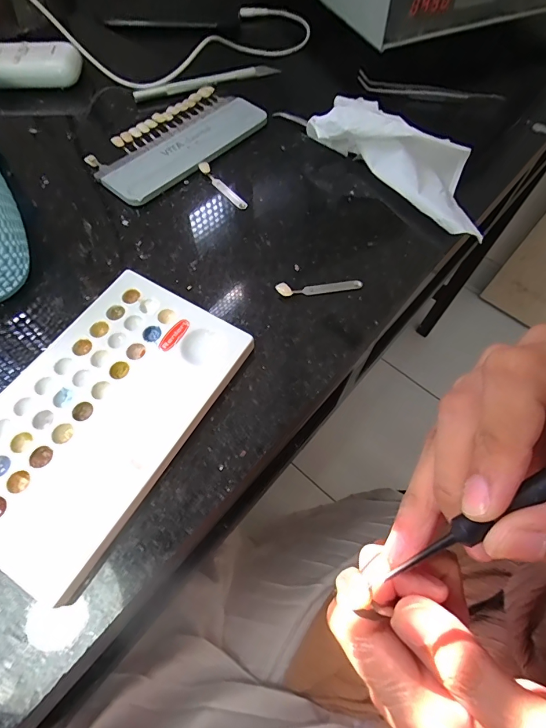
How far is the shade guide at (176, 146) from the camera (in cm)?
31.9
